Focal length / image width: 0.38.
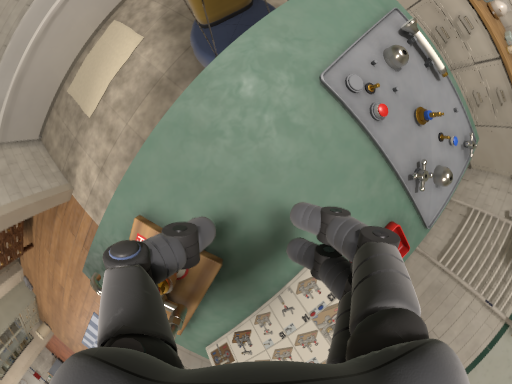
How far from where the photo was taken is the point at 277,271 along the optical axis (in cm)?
38.0

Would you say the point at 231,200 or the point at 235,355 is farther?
the point at 235,355

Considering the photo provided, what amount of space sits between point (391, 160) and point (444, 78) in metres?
0.33

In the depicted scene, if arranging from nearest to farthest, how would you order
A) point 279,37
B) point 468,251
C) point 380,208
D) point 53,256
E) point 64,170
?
point 279,37 < point 380,208 < point 468,251 < point 64,170 < point 53,256

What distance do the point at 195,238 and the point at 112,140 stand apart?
139.6 centimetres

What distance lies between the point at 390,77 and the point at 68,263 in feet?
8.71

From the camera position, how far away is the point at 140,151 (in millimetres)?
317

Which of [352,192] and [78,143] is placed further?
[78,143]

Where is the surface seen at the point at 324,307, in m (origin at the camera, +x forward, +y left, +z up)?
(0.307, -0.127, -0.214)

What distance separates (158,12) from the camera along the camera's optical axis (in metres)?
0.86

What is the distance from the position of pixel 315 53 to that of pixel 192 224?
0.35m

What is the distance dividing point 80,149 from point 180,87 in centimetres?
94.5

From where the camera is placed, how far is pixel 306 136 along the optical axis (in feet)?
1.05

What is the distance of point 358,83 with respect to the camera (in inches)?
11.15

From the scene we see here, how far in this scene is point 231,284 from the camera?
0.39 meters

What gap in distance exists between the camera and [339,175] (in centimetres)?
33.8

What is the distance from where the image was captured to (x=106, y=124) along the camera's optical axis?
1.04 meters

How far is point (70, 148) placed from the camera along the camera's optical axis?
1.05 metres

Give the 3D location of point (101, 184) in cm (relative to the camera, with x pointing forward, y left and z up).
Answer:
(113.5, 113.5, 5.5)

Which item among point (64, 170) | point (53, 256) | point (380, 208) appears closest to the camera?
point (380, 208)

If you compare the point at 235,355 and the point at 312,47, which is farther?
the point at 235,355

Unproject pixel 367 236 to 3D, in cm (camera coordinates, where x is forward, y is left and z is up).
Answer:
(8.4, -5.4, -2.2)

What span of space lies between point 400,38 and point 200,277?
0.69 meters
